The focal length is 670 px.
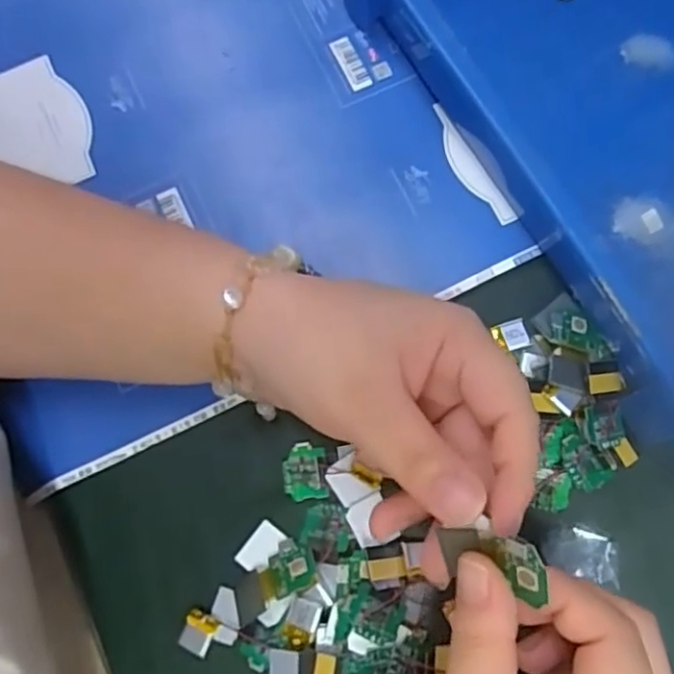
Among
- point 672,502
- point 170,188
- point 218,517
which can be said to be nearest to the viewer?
point 672,502

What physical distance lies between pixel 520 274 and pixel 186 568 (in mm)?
207

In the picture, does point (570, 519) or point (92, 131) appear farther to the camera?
point (92, 131)

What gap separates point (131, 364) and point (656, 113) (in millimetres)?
278

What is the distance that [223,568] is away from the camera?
12.43 inches

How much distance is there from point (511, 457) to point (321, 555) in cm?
12.4

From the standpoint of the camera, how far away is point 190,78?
0.373 m

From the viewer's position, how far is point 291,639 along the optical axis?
11.74 inches

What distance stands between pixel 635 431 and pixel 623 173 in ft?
0.408

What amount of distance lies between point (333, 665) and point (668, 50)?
337 millimetres

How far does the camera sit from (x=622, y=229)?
30.4 centimetres

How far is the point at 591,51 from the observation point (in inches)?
13.08

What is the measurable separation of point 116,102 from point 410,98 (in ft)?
0.513

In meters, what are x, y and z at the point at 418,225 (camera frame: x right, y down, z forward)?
(0.043, -0.056, 0.333)

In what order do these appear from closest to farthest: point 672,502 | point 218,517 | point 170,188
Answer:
point 672,502 < point 218,517 < point 170,188

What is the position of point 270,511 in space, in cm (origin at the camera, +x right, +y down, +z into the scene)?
(-2.7, 7.9, 31.8)

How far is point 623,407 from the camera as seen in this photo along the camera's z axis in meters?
0.296

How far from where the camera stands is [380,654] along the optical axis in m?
0.284

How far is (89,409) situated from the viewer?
339 millimetres

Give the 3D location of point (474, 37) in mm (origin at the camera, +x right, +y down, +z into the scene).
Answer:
(72, -153, 334)

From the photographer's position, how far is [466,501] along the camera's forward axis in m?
0.204

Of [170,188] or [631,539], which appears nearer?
[631,539]
